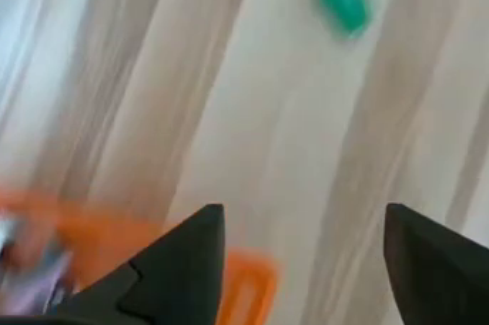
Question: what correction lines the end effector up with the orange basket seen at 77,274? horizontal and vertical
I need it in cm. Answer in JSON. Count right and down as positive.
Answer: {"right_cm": -11.0, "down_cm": 9.4}

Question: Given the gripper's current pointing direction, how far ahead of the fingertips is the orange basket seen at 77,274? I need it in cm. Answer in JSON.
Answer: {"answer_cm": 10.9}

